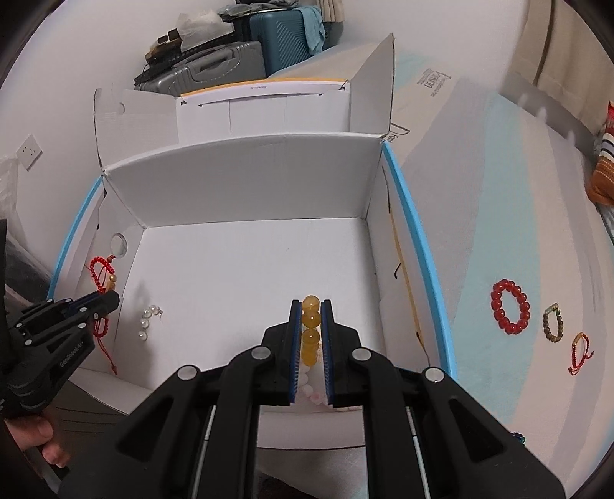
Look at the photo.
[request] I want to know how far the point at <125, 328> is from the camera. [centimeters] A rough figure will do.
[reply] Approx. 22 cm.
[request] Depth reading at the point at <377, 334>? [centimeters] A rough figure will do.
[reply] Approx. 22 cm.
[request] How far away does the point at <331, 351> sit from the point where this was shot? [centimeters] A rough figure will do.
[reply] Approx. 8 cm.
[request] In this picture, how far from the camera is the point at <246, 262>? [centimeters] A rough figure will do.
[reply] Approx. 26 cm.
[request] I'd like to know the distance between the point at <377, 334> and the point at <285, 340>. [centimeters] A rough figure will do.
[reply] Approx. 16 cm.
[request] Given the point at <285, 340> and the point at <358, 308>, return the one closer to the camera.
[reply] The point at <285, 340>.
